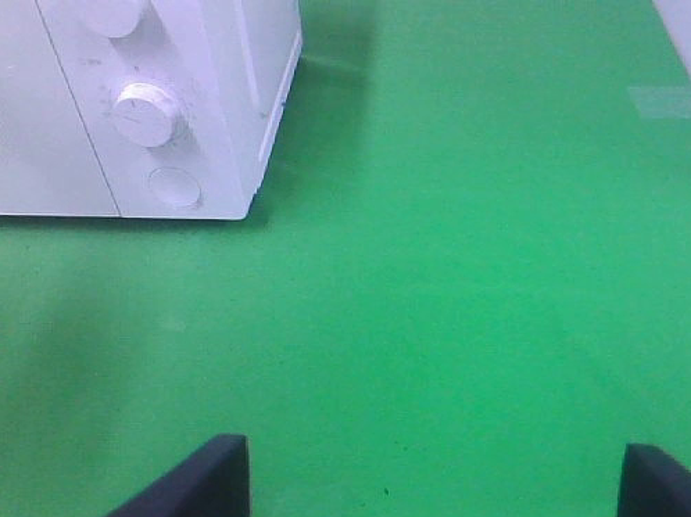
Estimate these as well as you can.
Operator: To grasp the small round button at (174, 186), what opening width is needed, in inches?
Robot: Approx. 1.3 in.
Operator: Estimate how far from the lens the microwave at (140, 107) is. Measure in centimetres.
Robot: Approx. 42.7 cm.
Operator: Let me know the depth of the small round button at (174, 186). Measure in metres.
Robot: Approx. 0.487 m.
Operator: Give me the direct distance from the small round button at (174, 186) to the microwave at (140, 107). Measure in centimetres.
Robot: Approx. 7.1 cm.
